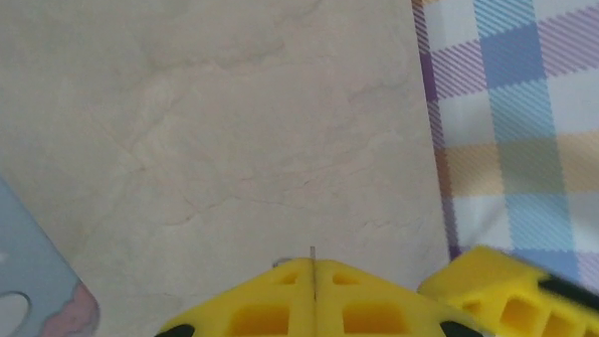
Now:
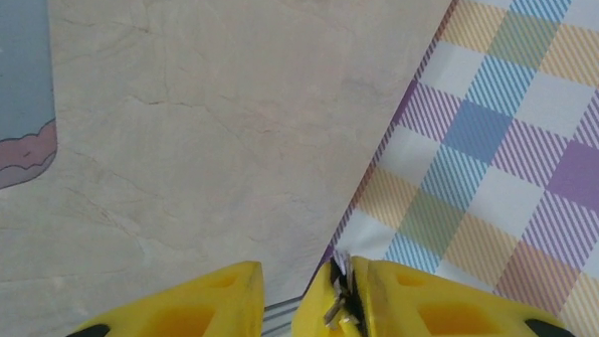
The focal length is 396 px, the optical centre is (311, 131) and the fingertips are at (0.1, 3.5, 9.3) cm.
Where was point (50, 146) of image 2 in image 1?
[89, 303]
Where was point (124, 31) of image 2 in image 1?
[125, 180]
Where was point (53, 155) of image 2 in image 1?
[96, 310]
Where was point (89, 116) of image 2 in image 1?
[139, 261]
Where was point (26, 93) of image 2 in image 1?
[43, 272]
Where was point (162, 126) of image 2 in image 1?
[205, 233]
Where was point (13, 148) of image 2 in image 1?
[59, 320]
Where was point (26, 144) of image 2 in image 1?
[68, 311]
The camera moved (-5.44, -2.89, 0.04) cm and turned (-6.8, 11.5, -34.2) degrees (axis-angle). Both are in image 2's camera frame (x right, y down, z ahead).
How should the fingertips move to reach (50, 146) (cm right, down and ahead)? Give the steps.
Match in image 1: (89, 303)
Lens distortion: small
Without the rotation = (89, 303) rotated by (6.8, -11.5, 34.2) degrees = (-76, 78)
Shift in x = -76 - 50 = -126 px
Pixels from centre = -76 - 311 = -387 px
Depth = (focal length * move right - pixels from centre * move ahead) / shift = (396 * (-5.44) - (-387) * 0.04) / (-126) = (-2154.24 - (-15.48)) / (-126) = -2138.76 / (-126) = 17.0 cm
Right of the camera: about -11.4 cm
Down from the camera: about 0.7 cm
Offset = (right, down, depth) - fingertips = (-11.4, 0.7, 17.0) - (0.1, 3.5, 9.3) = (-11.5, -2.8, 7.7) cm
Between the fingers? no
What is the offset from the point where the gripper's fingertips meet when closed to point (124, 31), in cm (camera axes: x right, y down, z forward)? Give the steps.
Match in image 1: (125, 180)
Lens distortion: small
Without the rotation = (125, 180) rotated by (6.8, -11.5, 34.2) degrees = (38, -15)
Shift in x = 38 - 124 = -86 px
Pixels from centre = 38 - 311 = -273 px
Depth = (focal length * move right - pixels from centre * move ahead) / shift = (396 * (-5.44) - (-273) * 0.04) / (-86) = (-2154.24 - (-10.92)) / (-86) = -2143.32 / (-86) = 24.9 cm
Right of the camera = (x - centre x) * depth / focal length = (124 - 311) * 24.9 / 396 = -11.8 cm
Down from the camera = (y - centre y) * depth / focal length = (31 - 131) * 24.9 / 396 = -6.3 cm
Offset = (right, down, depth) - fingertips = (-11.8, -6.3, 24.9) - (0.1, 3.5, 9.3) = (-11.9, -9.8, 15.6) cm
Between the fingers? no
